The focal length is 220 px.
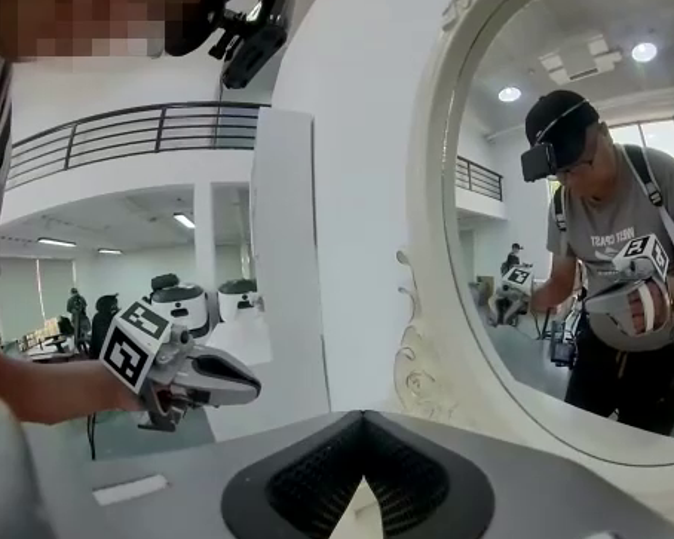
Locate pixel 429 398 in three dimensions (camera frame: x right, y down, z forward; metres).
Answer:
(0.150, 0.212, 0.312)

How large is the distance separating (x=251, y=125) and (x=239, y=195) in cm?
115.4

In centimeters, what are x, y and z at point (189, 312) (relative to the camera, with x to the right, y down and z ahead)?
(-151.1, 40.1, 208.5)

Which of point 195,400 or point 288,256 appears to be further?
point 288,256

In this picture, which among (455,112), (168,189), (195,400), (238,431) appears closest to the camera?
(195,400)

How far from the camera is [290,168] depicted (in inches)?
40.76

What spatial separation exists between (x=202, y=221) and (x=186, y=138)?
144.2 centimetres

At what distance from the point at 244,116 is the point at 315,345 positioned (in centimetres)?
389.7

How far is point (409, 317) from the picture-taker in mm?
394

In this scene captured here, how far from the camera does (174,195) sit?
3.36 m

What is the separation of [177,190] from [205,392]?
3.85m

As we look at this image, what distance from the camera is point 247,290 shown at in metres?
2.28

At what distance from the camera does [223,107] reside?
3.16 meters

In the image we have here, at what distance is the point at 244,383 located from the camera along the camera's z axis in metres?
0.26

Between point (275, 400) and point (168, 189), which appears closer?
point (275, 400)

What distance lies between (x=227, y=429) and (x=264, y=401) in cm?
24.4

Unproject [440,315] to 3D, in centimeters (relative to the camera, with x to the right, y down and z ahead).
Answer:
(14.5, 6.4, 29.0)

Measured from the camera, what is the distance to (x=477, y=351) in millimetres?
253

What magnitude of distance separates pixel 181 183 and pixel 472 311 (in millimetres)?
3773

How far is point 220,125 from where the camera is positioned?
123.29 inches

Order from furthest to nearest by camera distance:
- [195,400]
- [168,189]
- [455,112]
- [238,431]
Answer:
1. [168,189]
2. [238,431]
3. [455,112]
4. [195,400]

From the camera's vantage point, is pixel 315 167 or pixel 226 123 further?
pixel 226 123

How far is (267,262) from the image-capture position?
3.287 feet
